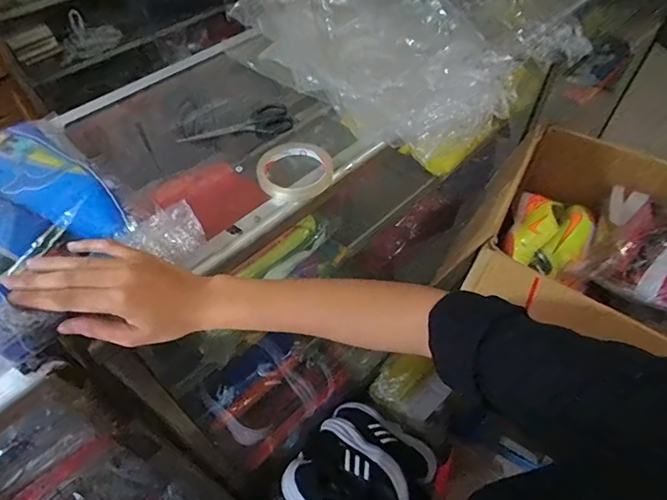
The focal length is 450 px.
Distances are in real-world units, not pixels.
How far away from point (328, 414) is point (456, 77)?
90.7 centimetres

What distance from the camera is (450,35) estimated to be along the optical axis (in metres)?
0.65

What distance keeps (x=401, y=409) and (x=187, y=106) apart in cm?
182.7

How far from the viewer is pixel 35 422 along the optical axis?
1.418 feet

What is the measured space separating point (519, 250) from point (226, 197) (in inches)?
22.04

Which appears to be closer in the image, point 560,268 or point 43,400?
point 43,400

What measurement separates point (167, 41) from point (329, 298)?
178.9 cm

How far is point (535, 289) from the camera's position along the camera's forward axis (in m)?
0.65

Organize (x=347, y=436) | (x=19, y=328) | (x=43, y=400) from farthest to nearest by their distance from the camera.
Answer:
1. (x=347, y=436)
2. (x=43, y=400)
3. (x=19, y=328)

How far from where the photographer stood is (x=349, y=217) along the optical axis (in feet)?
2.89

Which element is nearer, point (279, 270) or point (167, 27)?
point (279, 270)

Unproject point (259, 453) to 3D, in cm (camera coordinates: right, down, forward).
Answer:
(-18.0, 49.5, 109.3)

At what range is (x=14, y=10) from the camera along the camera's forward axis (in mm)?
1499

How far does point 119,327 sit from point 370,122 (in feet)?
1.28

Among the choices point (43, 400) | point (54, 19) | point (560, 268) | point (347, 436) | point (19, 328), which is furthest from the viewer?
point (54, 19)

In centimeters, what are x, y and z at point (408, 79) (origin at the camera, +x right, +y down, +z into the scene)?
(10.2, -23.0, 60.7)

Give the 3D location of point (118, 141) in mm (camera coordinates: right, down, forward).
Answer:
(-1111, -558, 2317)

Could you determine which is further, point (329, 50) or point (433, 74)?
point (329, 50)

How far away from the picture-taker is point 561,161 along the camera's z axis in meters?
1.03

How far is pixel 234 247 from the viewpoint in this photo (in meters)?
0.50

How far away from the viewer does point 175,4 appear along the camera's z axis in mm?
1894

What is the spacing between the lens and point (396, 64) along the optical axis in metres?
0.63

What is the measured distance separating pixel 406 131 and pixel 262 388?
82.1 cm
